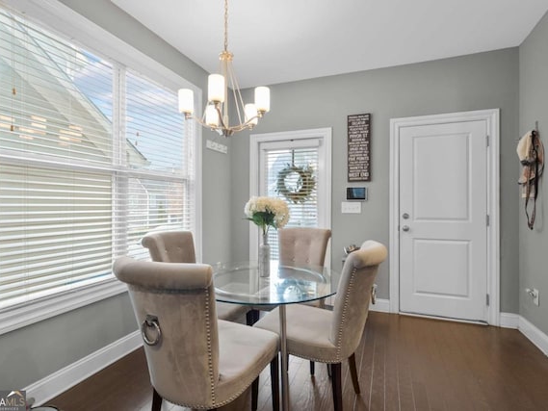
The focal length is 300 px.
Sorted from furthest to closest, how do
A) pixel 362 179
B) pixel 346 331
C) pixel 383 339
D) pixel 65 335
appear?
1. pixel 362 179
2. pixel 383 339
3. pixel 65 335
4. pixel 346 331

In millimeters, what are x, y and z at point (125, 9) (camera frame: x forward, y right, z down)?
(2342, -1148, -1521)

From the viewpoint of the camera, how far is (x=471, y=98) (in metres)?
3.01

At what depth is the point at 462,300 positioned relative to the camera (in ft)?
10.0

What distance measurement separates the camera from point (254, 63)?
3.19m

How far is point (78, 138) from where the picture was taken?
2047 mm

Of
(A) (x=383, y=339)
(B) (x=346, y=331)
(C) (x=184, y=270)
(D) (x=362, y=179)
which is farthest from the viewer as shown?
(D) (x=362, y=179)

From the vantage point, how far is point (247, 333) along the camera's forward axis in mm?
1647

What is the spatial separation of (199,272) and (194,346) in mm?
321

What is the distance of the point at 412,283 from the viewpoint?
322cm

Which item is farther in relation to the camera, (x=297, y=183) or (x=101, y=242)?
(x=297, y=183)

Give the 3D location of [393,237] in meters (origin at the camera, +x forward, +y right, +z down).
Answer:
(3.25, 1.28, 0.34)

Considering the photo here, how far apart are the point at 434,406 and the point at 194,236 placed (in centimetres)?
246

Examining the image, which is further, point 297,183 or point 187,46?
point 297,183

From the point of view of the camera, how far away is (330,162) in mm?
3487

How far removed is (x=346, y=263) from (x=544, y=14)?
271cm

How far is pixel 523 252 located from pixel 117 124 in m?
3.69

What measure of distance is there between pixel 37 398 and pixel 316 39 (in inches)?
132

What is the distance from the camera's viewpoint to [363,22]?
2.51 meters

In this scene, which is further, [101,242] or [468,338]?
[468,338]

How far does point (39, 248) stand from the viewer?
5.95 feet

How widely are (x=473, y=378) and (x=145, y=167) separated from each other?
2.94 metres

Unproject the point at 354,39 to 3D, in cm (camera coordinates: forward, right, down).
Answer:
(277, 74, -151)
